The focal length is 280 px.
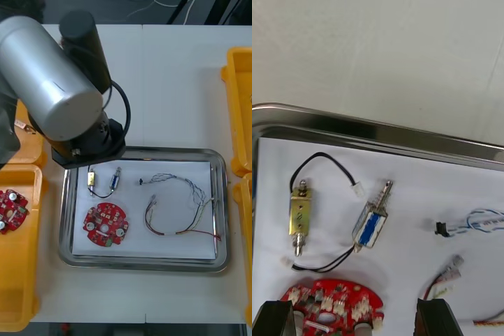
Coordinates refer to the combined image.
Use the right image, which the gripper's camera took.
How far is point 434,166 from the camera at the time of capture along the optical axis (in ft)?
0.684

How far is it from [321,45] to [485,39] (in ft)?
0.350

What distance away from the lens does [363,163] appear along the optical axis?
195mm

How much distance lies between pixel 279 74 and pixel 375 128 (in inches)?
2.67

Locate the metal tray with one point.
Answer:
(371, 127)

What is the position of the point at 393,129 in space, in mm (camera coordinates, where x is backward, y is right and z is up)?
(-164, 9, 22)

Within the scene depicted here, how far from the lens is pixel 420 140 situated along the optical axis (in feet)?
0.561

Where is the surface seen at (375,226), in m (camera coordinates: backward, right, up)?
(-0.201, -0.002, -0.043)

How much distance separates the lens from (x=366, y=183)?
20.1 cm

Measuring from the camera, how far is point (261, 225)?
7.63 inches

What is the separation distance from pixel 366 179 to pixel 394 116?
0.159 feet

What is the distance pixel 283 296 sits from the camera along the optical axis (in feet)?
0.694

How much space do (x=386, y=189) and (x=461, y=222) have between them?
2.96 inches

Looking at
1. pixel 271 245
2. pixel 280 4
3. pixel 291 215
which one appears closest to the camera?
pixel 280 4

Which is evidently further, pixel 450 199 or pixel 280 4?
pixel 450 199

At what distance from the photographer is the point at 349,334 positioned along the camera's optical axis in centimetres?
24.4

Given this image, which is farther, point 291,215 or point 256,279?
point 256,279

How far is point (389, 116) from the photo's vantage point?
0.190 m
